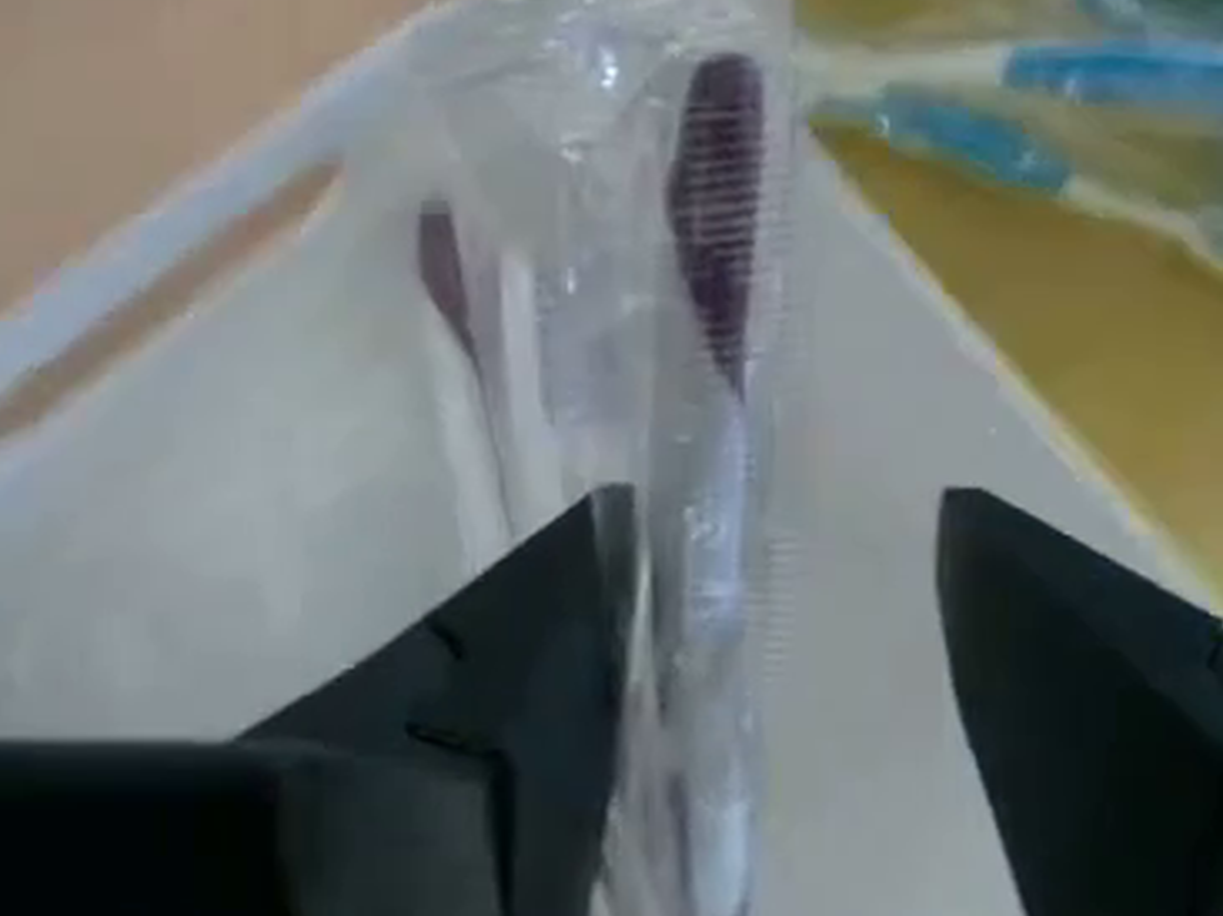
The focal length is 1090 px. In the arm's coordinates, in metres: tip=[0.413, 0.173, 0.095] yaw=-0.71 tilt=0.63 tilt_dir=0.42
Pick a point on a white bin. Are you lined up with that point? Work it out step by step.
White bin: pixel (175, 503)
Spot straight below the gripper: (589, 554)
Error right in the image ≈ -0.071 m
Error up in the image ≈ 0.007 m
Image right, in the arm's axes = (cos(yaw), sin(yaw)) = (cos(-0.71), sin(-0.71)) = (0.758, -0.652)
Image up, in the arm's axes = (-sin(yaw), cos(yaw)) = (0.652, 0.758)
Move = error right × image right + error up × image up = -0.071 × (0.758, -0.652) + 0.007 × (0.652, 0.758) = (-0.049, 0.052) m
New position = tip + move = (0.413, 0.173) + (-0.049, 0.052) = (0.364, 0.225) m
Length of the move = √((-0.049)² + 0.052²) = 0.071 m
Lined up (within 0.02 m)? 0.071 ≥ 0.02, so no
